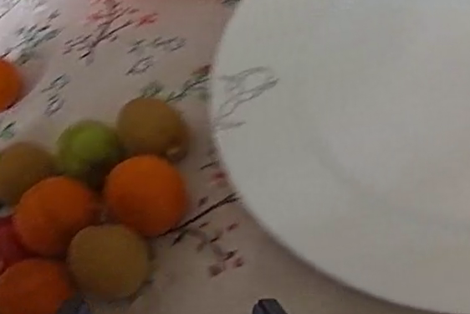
The camera sees the orange at [143, 190] at a depth of 22.5 centimeters.
In reality, the orange at [143, 190] is 3.1 centimeters wide.
Looking through the camera, the white plate is about 21.5 centimeters away.
